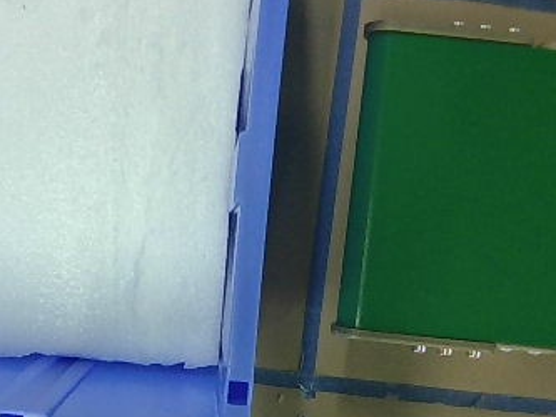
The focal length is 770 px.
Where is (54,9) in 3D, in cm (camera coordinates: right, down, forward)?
(-12.2, -10.8, 42.3)

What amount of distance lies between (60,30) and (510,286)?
10.74 inches

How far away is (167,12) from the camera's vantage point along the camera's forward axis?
1.406 feet

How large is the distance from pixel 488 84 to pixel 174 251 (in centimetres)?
18.3

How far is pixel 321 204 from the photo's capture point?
1.517ft

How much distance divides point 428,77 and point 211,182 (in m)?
0.12

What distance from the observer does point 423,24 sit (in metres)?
0.47

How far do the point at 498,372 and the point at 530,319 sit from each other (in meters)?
0.08

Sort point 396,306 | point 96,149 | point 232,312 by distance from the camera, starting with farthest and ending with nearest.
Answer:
point 96,149 > point 396,306 > point 232,312

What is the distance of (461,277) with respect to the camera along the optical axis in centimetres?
39.7

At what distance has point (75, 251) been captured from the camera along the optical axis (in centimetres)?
41.9

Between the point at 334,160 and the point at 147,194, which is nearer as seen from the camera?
the point at 147,194

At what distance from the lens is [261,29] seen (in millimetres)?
329

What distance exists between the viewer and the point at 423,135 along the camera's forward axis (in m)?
0.40

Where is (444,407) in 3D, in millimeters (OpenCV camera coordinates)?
(101, 121, 467)

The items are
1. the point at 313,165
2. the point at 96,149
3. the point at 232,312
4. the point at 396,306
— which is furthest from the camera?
the point at 313,165

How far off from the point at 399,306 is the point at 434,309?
18mm

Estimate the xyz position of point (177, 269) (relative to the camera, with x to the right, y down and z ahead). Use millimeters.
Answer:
(-55, 34, 423)

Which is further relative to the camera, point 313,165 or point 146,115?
point 313,165

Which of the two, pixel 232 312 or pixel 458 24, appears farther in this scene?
pixel 458 24

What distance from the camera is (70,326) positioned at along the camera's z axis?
0.42 meters

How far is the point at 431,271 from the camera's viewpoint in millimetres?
395

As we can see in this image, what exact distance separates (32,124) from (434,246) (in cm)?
22.4
